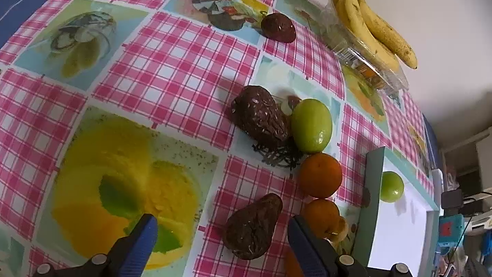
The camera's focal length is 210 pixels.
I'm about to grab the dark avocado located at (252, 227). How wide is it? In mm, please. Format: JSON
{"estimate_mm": 31}
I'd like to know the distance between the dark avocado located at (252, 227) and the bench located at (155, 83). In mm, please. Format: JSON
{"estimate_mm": 132}
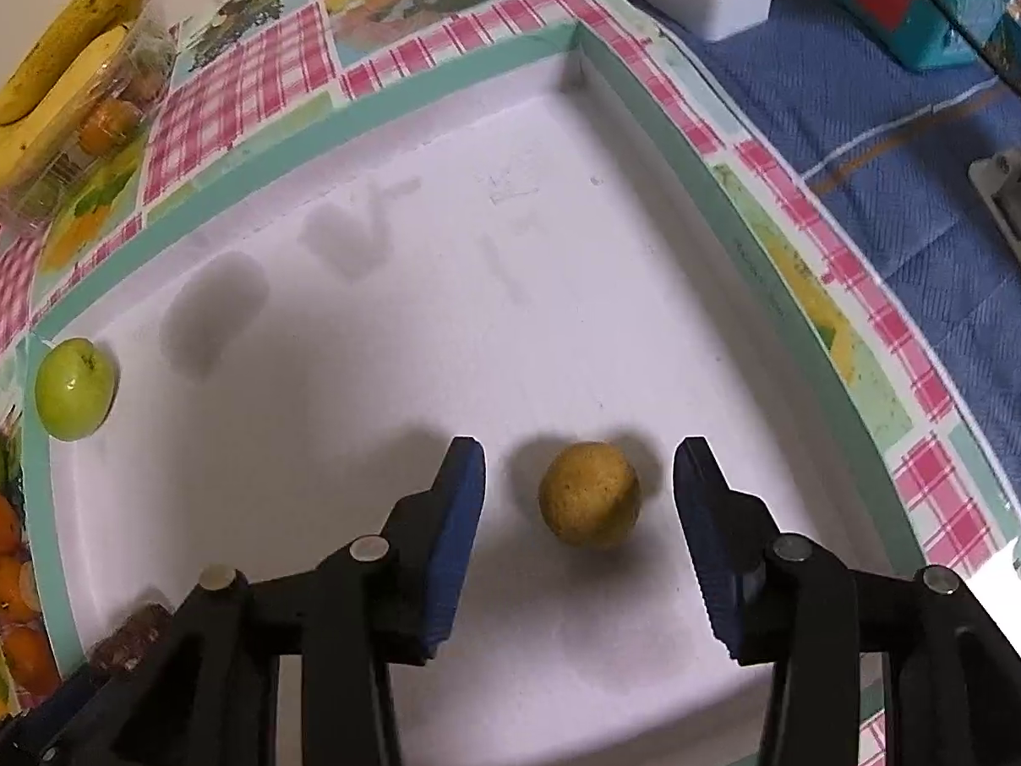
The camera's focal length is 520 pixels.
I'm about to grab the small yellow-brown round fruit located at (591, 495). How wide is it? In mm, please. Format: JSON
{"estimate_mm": 25}
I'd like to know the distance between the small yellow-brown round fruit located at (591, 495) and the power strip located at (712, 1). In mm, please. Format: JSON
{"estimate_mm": 200}
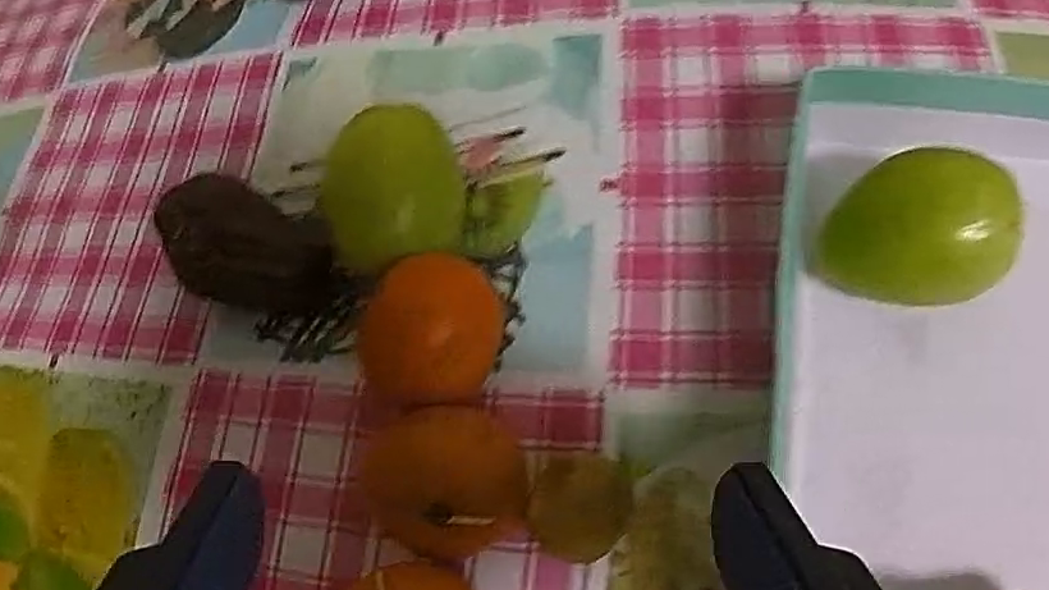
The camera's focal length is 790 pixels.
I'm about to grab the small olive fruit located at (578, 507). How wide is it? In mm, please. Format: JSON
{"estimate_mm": 22}
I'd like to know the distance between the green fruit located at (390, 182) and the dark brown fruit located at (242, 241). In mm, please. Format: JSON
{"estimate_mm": 48}
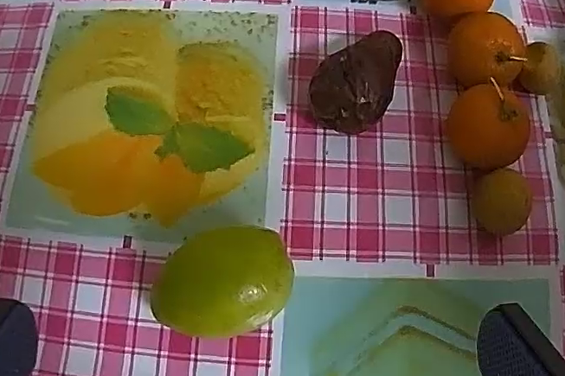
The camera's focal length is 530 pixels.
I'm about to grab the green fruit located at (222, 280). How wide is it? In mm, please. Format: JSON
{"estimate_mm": 51}
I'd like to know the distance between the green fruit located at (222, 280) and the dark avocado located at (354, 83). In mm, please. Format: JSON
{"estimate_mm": 88}
